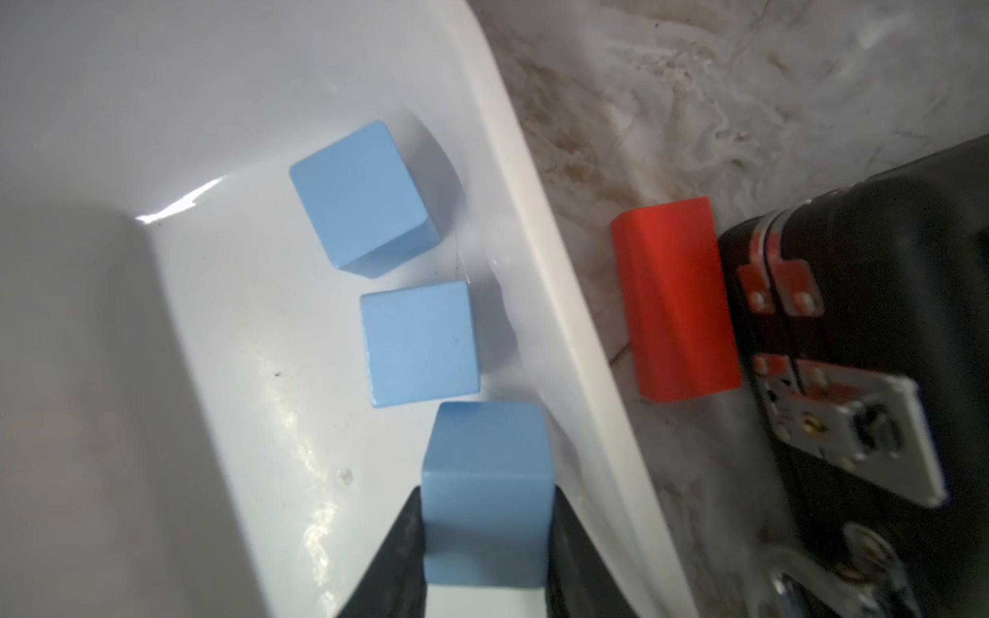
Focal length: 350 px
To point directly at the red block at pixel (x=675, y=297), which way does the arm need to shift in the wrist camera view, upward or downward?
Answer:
up
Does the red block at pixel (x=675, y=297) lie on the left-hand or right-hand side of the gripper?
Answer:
right
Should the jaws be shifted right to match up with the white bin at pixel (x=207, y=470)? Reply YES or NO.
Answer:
NO
